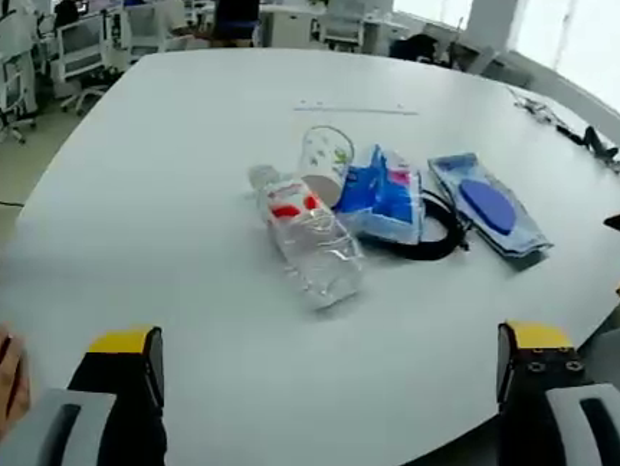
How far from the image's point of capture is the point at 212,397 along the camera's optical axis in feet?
0.637

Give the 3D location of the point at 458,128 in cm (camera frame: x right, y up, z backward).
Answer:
(33.8, 23.1, -60.7)

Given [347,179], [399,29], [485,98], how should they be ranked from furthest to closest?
[399,29]
[485,98]
[347,179]

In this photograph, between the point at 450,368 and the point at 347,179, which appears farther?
the point at 347,179

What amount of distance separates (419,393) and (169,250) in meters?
0.263

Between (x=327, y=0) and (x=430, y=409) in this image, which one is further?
(x=327, y=0)

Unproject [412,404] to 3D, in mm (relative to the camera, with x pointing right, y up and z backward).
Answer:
(78, -137, -203)

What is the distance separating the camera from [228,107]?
0.538 m

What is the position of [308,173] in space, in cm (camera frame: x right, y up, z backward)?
(-0.2, 6.3, -31.9)

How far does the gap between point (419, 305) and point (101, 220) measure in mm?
356

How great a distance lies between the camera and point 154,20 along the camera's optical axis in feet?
5.273

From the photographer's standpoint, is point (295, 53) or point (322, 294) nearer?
point (322, 294)

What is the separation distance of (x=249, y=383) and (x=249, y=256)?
0.126m

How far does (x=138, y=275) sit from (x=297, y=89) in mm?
546

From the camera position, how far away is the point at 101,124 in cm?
45.5

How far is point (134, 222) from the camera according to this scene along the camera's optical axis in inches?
11.97

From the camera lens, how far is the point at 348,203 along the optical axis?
0.334 meters

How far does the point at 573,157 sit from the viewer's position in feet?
2.139

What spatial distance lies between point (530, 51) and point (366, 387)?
122.41 inches

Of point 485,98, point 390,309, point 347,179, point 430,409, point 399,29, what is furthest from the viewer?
point 399,29

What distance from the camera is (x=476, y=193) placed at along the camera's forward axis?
15.55 inches

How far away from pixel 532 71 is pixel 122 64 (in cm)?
372.2

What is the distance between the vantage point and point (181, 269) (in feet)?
0.889
